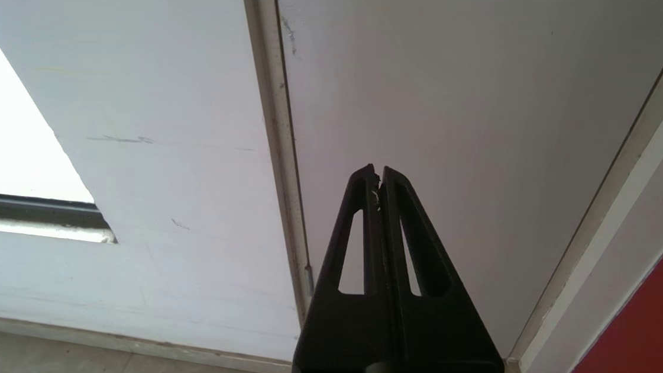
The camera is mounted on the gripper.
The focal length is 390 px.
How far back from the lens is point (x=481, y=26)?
48.3 cm
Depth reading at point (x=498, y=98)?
53.8 cm
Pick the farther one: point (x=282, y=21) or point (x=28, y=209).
point (x=28, y=209)
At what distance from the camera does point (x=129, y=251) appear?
90.0 cm
